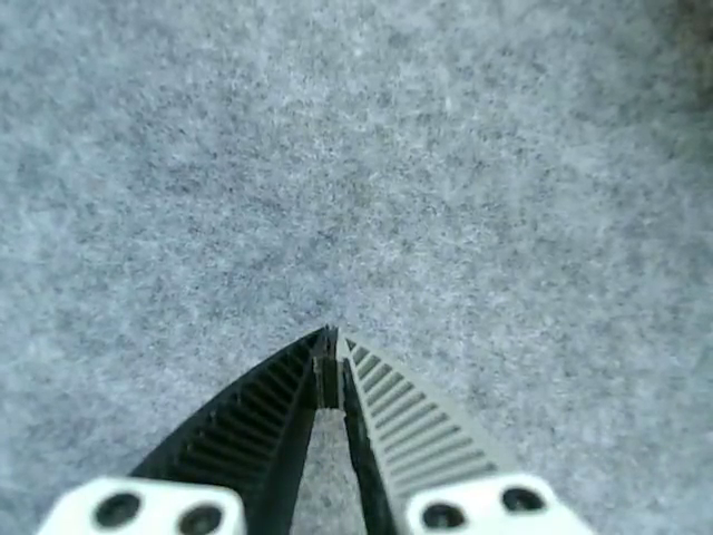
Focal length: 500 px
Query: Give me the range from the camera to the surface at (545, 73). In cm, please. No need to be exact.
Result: Approx. 11cm.
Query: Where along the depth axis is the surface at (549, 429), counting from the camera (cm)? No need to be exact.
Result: Approx. 13cm.
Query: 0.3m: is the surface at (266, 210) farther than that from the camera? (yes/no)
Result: No.
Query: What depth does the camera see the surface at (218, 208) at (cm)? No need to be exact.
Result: Approx. 12cm.
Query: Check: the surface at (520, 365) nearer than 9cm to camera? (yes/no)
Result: No.
